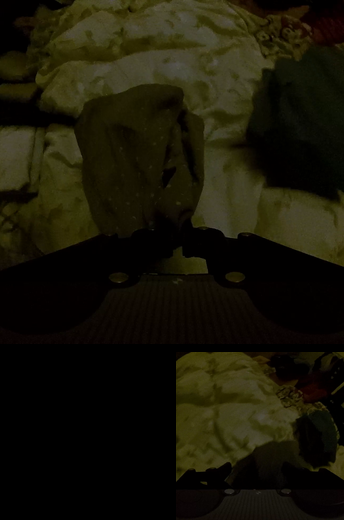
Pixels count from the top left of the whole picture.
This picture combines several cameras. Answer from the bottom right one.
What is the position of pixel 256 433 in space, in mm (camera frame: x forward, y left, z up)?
(339, 13, 10)

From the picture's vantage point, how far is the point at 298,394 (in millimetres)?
581

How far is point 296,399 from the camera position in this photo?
1.901ft

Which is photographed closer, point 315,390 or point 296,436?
point 296,436

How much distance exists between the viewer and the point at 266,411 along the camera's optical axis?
407mm

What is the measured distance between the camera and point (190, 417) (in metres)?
0.298

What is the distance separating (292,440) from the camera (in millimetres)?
381

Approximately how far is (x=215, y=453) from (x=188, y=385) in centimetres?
32.6

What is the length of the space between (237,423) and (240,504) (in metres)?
0.311

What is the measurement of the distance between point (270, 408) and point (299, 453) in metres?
0.233

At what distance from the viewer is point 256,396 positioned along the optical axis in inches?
18.16

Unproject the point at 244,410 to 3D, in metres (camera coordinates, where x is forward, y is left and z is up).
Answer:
(0.376, 0.060, 0.102)

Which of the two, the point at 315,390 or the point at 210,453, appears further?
the point at 315,390

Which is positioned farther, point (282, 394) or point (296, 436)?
point (282, 394)

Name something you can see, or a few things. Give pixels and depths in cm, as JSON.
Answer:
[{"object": "dark green folded garment", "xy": [321, 432], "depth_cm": 32.1}, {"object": "rumpled pale quilted bedspread", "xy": [228, 414], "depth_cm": 34.5}]

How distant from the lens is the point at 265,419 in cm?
37.4

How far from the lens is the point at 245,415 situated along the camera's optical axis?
360 mm

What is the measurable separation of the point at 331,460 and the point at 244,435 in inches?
14.54
